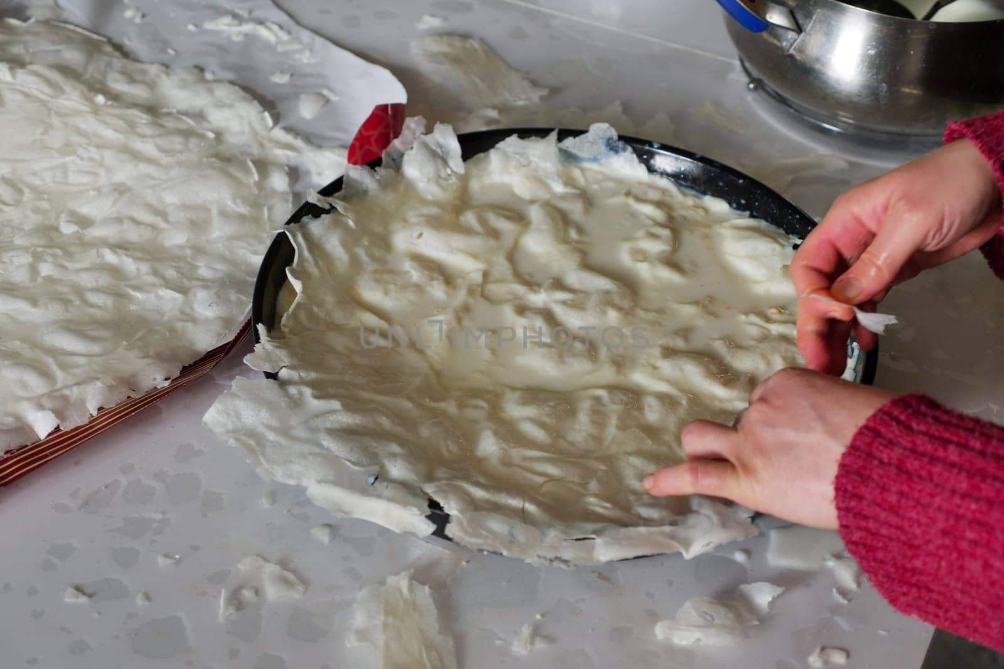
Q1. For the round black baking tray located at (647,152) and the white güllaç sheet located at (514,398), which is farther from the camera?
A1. The round black baking tray.

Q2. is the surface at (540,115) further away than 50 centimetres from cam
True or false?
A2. True.

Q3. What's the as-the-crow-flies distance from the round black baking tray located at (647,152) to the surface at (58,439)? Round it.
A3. About 39 centimetres.

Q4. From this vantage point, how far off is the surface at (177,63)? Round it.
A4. About 103 centimetres.

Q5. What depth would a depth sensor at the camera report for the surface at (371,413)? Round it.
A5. About 71 centimetres.

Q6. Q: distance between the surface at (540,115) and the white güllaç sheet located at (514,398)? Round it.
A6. About 33 centimetres.

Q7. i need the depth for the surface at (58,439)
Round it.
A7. About 73 centimetres.

